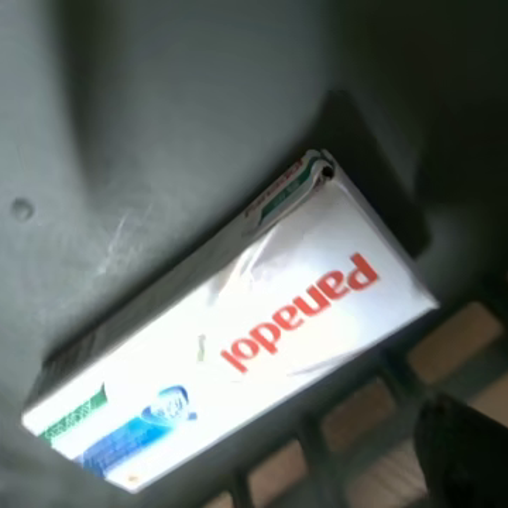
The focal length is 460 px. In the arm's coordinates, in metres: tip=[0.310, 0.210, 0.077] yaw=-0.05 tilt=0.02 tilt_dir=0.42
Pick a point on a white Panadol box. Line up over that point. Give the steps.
White Panadol box: pixel (237, 339)
Spot straight below the gripper: (194, 318)
Offset right in the picture ≈ 0.012 m
Offset up in the picture ≈ -0.006 m
Picture right, in the arm's axes = (cos(yaw), sin(yaw)) = (cos(-0.05), sin(-0.05)) = (0.999, -0.050)
Picture up, in the arm's axes = (-sin(yaw), cos(yaw)) = (0.050, 0.999)
Move = offset right × picture right + offset up × picture up = 0.012 × (0.999, -0.050) + (-0.006) × (0.050, 0.999) = (0.012, -0.007) m
Target = tip + move = (0.310, 0.210) + (0.012, -0.007) = (0.322, 0.203) m
Distance to move = √(0.012² + (-0.007)²) = 0.014 m
Lined up before moving (within 0.02 m)? 0.014 < 0.02, so yes
